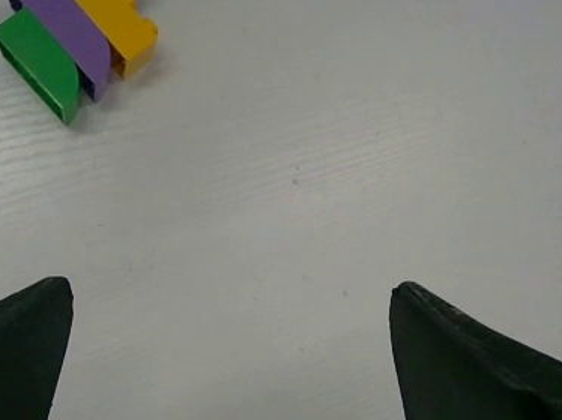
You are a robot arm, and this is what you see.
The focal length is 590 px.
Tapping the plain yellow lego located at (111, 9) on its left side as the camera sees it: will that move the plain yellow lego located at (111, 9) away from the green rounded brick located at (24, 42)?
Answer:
yes
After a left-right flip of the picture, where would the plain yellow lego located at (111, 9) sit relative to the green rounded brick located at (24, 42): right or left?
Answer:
left
